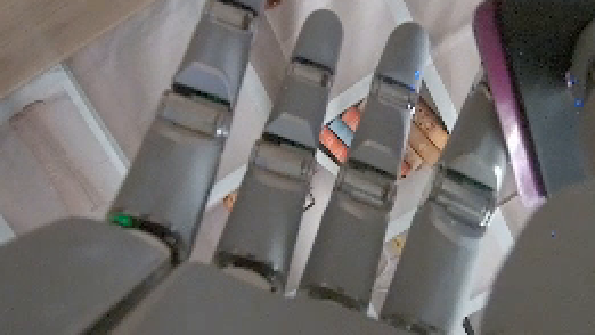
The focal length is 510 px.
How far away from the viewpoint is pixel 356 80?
23.15 inches

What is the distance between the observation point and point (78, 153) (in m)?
0.637

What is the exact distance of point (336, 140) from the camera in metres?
0.604

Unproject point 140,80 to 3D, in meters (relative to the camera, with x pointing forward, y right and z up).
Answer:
(0.615, -0.174, 0.091)

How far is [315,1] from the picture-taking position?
575 mm

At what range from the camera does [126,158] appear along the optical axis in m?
0.631

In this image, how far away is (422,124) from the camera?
1.922ft

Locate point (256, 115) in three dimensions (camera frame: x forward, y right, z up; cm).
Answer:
(60.8, -4.4, 5.6)

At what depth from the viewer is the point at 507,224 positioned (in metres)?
0.596

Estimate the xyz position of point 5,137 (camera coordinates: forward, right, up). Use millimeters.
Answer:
(633, -325, 30)

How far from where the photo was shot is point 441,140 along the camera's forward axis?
0.585 metres

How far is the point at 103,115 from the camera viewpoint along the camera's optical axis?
62.6cm

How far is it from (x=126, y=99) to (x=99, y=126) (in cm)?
4.5
